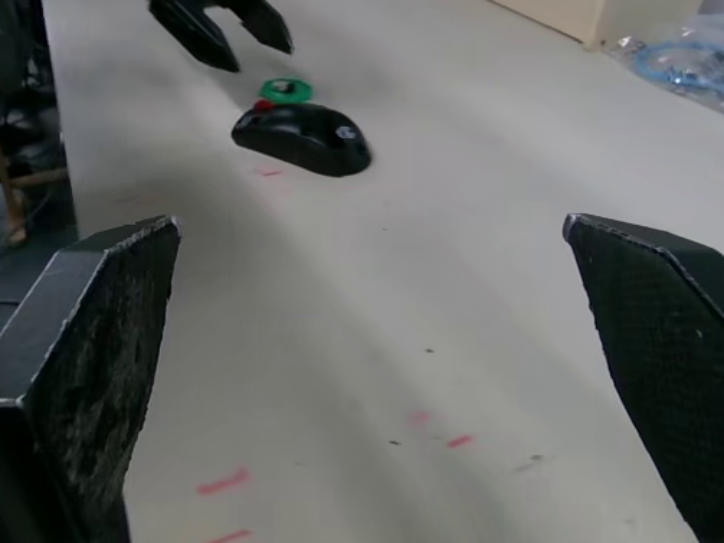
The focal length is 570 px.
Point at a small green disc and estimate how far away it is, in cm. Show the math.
Location: (282, 90)
Edge pixels: (261, 90), (311, 90)
Size in pixels = 311 − 261 = 50 px
Real size ≈ 4.4 cm
Depth = focal length × real size / size in pixels = 570 × 4.4 / 50 = 50.2 cm
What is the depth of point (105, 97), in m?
0.48
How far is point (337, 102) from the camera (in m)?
0.50
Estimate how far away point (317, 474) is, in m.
0.22
